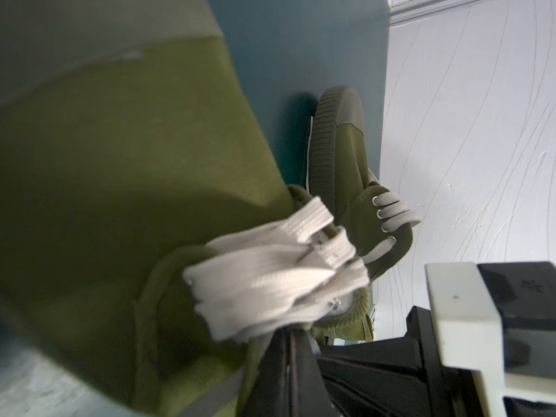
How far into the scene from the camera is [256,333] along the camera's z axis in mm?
76

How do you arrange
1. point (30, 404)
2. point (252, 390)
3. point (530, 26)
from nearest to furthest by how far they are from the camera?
point (252, 390)
point (30, 404)
point (530, 26)

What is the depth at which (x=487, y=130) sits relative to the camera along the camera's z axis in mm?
482

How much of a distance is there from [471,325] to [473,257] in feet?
1.91

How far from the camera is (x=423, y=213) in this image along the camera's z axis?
0.57 metres

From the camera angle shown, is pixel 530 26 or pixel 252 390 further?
pixel 530 26

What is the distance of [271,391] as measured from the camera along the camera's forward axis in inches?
2.45

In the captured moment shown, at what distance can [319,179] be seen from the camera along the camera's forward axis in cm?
22.4

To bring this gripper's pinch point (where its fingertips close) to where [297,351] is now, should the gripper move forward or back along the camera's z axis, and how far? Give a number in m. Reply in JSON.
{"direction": "back", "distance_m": 0.021}

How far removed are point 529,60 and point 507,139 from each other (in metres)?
0.14

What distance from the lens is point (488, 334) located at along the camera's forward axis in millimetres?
86

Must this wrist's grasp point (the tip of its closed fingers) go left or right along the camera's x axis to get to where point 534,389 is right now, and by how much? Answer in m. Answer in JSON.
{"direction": "right", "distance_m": 0.086}

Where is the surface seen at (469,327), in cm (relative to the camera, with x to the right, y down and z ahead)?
(7.4, 4.3, 8.8)

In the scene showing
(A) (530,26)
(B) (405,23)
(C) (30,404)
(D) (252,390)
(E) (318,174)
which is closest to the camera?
(D) (252,390)

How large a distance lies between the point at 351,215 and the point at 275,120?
0.344 feet

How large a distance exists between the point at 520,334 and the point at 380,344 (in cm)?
8.3

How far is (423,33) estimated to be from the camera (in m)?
0.52

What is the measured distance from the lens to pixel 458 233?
1.756 feet

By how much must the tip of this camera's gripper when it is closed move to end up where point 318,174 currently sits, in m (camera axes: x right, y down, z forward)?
(0.036, -0.079, 0.127)

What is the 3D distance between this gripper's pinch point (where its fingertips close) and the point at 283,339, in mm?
22

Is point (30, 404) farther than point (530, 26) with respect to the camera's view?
No

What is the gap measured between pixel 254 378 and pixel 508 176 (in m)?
0.65

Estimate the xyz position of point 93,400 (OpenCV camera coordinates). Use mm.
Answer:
(-74, 73, 99)

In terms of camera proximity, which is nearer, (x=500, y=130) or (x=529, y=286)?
(x=529, y=286)

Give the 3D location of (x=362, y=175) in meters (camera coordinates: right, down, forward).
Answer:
(0.092, -0.034, 0.248)

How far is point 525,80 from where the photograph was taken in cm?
44.2

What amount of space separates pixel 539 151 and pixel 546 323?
1.898ft
